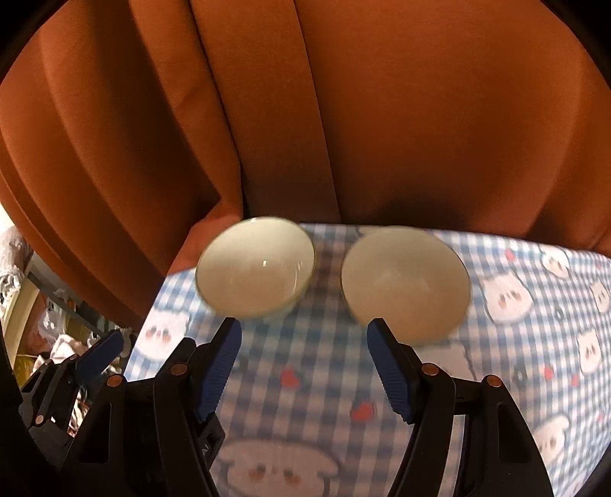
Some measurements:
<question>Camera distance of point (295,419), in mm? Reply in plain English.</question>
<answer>The camera is separated from point (295,419) by 192 millimetres.</answer>
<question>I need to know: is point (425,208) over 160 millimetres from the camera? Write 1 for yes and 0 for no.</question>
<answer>1</answer>
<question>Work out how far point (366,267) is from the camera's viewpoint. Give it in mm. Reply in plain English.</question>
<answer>The distance from the camera to point (366,267) is 226 millimetres.</answer>
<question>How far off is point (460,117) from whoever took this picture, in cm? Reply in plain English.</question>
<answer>The distance from the camera to point (460,117) is 17.2 centimetres.</answer>
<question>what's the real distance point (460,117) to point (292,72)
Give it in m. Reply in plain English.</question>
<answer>Measured point to point, point (460,117) and point (292,72) are 0.177 metres apart.</answer>
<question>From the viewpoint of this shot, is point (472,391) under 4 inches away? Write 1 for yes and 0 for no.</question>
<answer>1</answer>
